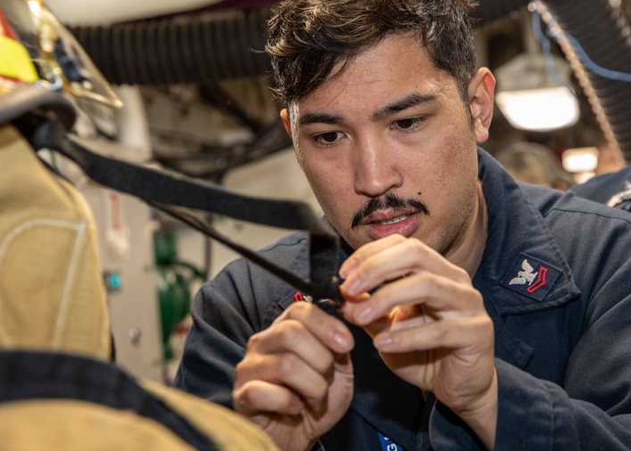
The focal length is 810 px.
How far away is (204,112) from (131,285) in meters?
2.98

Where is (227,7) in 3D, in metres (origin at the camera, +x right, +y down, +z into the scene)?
(-0.46, -1.14, 4.26)

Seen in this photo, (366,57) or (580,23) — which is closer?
(366,57)

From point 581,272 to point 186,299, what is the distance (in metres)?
3.65

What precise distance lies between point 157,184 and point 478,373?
1.83 feet

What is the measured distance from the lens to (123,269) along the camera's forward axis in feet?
12.8

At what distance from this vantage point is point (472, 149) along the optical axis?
1.61m

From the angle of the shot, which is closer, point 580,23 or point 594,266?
point 594,266

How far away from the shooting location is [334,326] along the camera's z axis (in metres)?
1.09

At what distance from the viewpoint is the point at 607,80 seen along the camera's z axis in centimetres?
382

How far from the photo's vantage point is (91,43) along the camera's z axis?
3.28 m

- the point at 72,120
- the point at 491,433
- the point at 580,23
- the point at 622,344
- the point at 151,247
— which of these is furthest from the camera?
the point at 151,247

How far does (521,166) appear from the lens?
17.1ft

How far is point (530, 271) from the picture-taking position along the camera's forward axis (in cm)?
156

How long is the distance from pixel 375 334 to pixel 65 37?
50.6 inches

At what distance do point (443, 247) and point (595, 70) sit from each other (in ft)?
8.50

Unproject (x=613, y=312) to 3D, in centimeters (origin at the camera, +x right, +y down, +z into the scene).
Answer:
(53, 16, 142)

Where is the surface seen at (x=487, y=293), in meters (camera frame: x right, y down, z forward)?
(0.34, 0.13, 1.58)

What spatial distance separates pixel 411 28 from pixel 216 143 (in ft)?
16.7

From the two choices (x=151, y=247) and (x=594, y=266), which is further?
(x=151, y=247)

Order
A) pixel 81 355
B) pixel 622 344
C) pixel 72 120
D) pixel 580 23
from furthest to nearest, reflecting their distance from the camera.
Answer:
pixel 580 23 → pixel 622 344 → pixel 72 120 → pixel 81 355

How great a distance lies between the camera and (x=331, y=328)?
1.09 m

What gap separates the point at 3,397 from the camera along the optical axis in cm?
57
